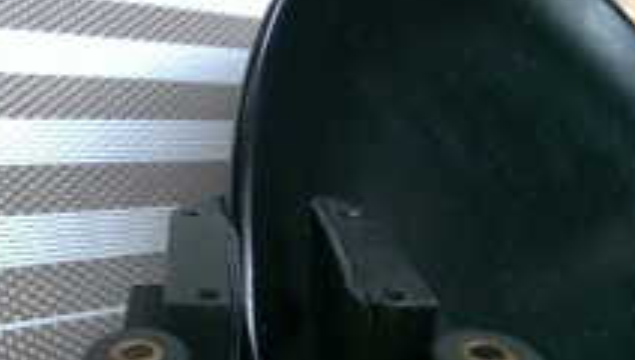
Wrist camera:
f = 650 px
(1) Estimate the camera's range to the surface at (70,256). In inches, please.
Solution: approximately 5.4 inches
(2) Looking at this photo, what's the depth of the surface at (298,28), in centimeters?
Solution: approximately 15.2 centimeters
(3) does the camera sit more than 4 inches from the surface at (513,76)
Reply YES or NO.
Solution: YES
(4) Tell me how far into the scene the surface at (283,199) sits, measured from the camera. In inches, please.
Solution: approximately 5.1 inches
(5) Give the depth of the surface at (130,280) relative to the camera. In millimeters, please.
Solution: approximately 144 millimeters
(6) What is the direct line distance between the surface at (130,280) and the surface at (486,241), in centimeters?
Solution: approximately 9.9 centimeters
